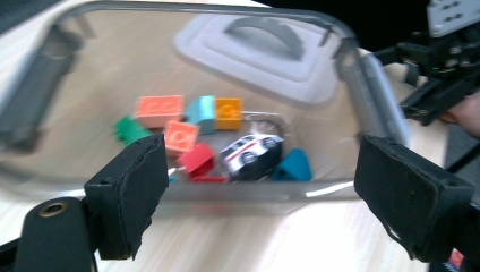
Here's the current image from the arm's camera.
Taking the orange block seen at column 159, row 109 as reference, the white toy car appears on the right side in the photo.
Considering only the image's vertical axis, the way the teal block seen at column 200, row 110 lies from the white toy car is up.
Along the image's vertical axis, the white toy car is displaced from the orange block seen at column 159, row 109 in this direction: down.
